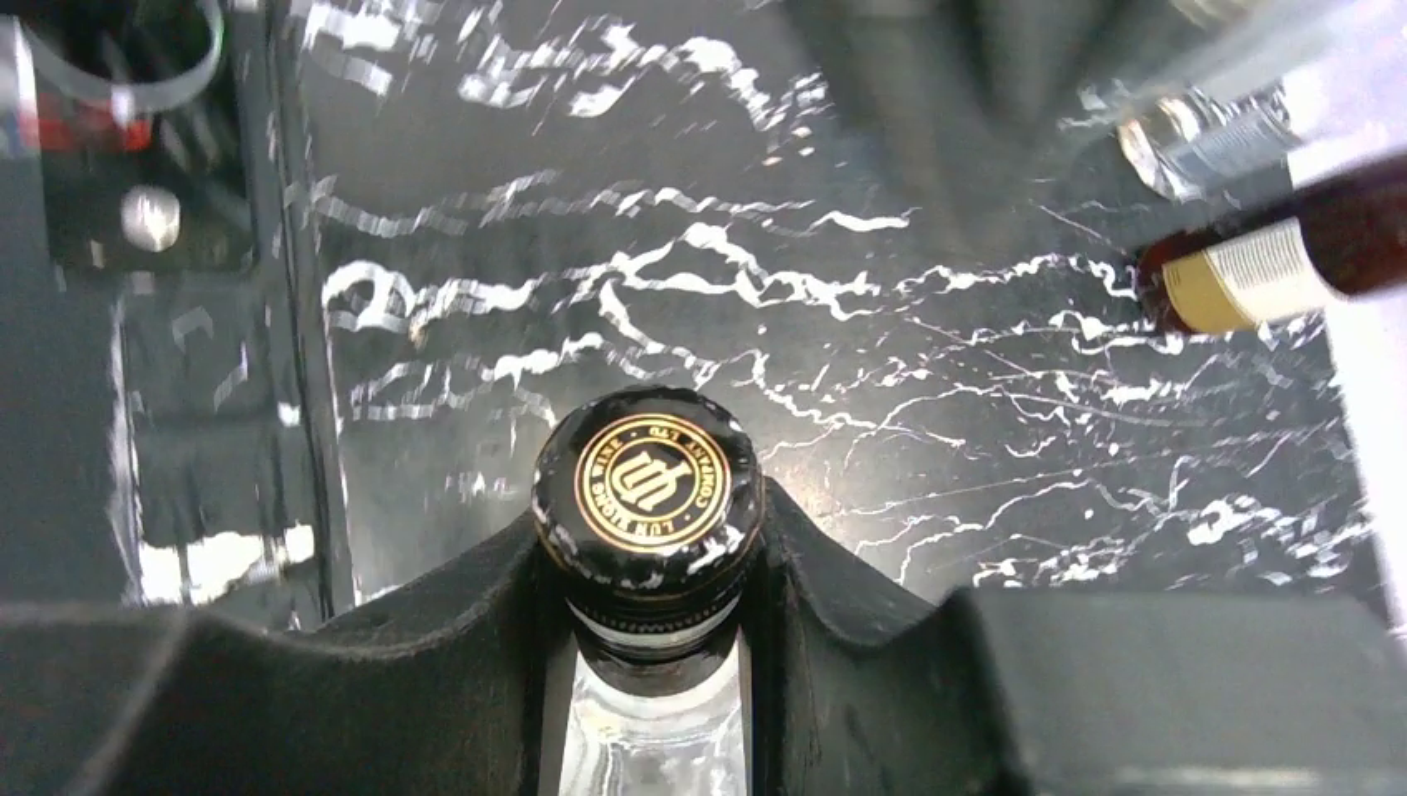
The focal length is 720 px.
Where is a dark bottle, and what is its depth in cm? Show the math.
Pixel: (1248, 272)
Edge pixels: (1266, 207), (1300, 311)
Size in pixels = √((1300 − 1266)² + (311 − 207)²) = 109 px
Actual size ≈ 6.4 cm
Distance from the camera = focal length × actual size / size in pixels = 720 × 6.4 / 109 = 42.3 cm
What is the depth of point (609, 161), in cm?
36.7
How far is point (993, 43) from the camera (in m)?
0.475
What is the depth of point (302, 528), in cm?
29.8
